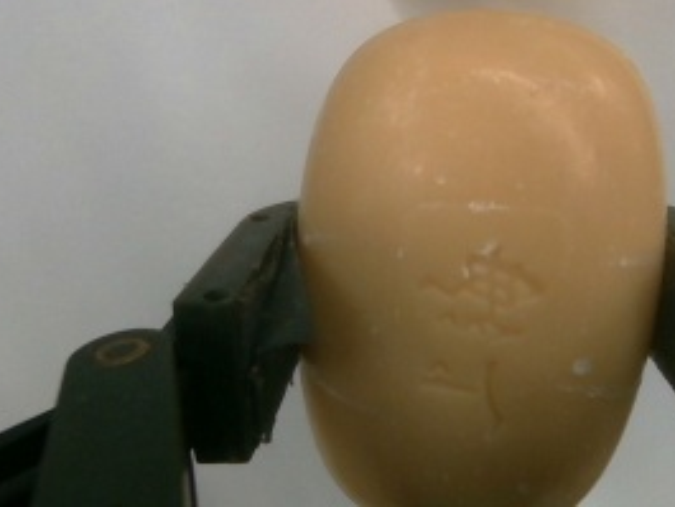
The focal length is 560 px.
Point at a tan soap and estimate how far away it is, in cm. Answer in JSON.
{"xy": [482, 207], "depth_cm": 7.6}
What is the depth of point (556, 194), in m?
0.077
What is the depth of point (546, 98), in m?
0.077
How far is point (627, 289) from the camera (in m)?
0.082
